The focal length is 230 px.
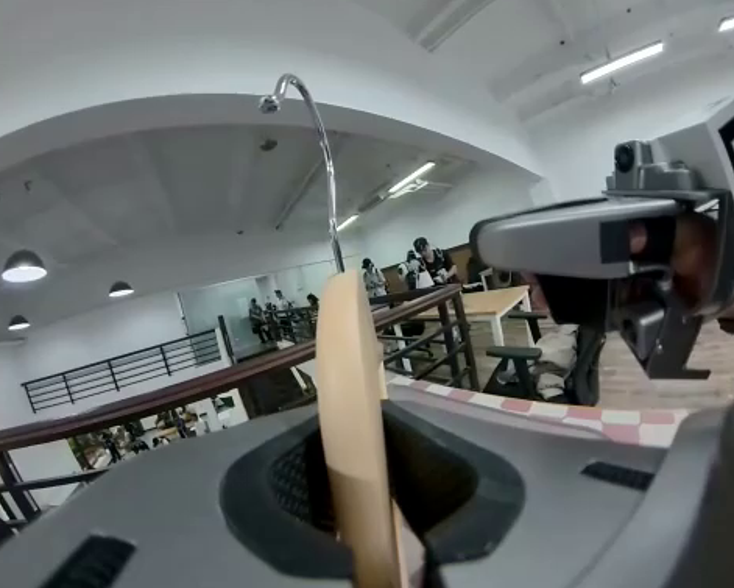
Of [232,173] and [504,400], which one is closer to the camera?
[504,400]

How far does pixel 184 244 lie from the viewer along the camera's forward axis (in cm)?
467.7

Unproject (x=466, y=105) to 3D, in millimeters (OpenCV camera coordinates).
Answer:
(1105, -2030, 2021)

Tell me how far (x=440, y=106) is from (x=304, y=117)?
134.3cm

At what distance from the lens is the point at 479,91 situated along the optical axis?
2316 mm

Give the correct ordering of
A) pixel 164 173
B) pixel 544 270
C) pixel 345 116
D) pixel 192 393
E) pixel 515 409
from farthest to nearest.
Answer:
1. pixel 164 173
2. pixel 345 116
3. pixel 192 393
4. pixel 515 409
5. pixel 544 270

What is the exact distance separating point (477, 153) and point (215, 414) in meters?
7.948

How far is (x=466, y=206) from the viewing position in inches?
192.80

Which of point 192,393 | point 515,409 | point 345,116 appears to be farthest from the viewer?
point 345,116

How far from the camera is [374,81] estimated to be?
1288mm

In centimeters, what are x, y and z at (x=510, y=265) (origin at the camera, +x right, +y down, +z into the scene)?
(7.6, -1.5, 11.4)

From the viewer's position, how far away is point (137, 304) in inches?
174.36

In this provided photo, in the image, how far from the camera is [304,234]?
21.153ft

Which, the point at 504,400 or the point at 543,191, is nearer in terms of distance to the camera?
the point at 504,400

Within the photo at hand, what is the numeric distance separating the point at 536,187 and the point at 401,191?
262.8 cm

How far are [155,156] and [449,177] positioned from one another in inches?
218.83

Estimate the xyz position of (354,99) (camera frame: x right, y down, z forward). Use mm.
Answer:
(-63, -1179, 1165)

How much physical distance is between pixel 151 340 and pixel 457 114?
7409 millimetres

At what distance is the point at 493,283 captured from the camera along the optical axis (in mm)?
4636

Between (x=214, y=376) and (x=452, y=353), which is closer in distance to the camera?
(x=214, y=376)

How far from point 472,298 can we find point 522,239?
232.6 centimetres

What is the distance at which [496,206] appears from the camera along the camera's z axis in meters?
4.408

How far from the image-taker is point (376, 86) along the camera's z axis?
1.290 meters
